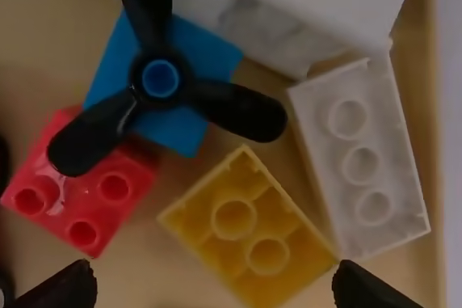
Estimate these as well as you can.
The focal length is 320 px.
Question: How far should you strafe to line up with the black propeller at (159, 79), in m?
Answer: left 0.013 m

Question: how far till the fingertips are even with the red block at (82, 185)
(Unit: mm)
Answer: 7 mm

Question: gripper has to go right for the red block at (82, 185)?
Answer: no

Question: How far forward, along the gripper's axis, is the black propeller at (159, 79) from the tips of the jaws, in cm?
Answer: 1.1 cm

